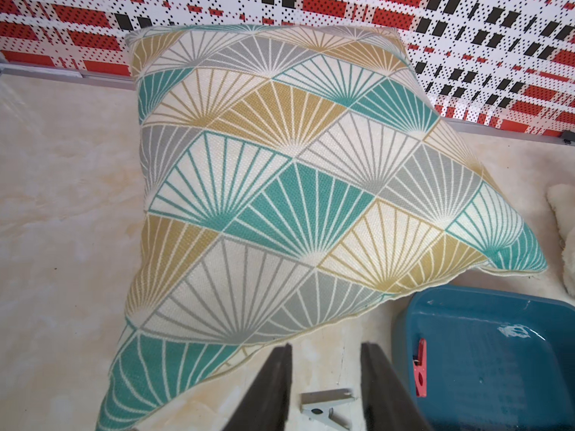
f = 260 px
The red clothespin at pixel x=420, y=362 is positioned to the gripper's right.
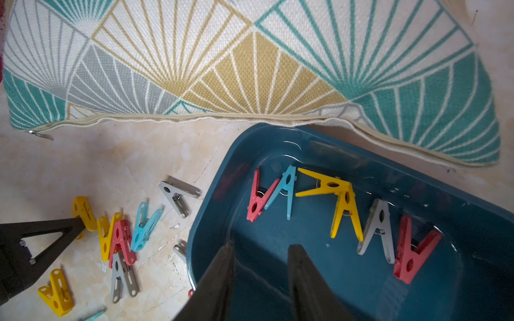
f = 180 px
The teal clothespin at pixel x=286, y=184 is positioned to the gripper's right.
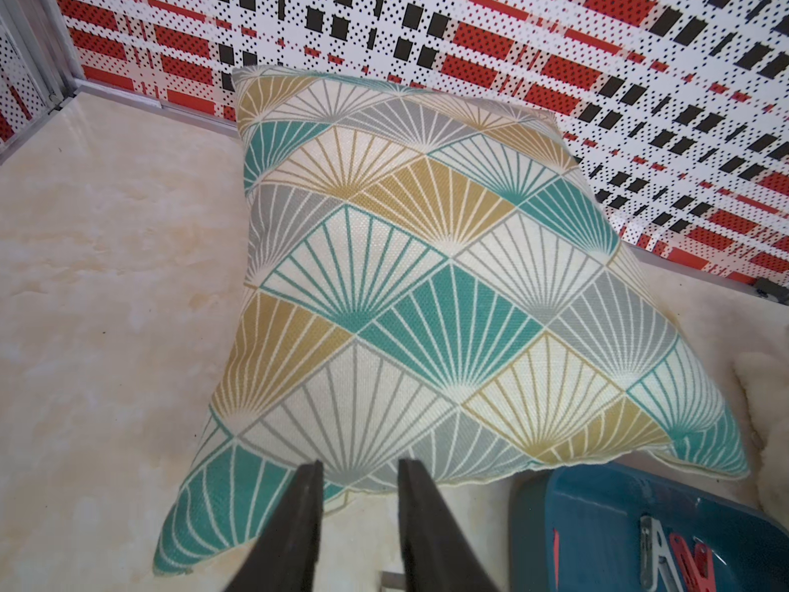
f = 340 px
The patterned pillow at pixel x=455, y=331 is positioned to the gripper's right.
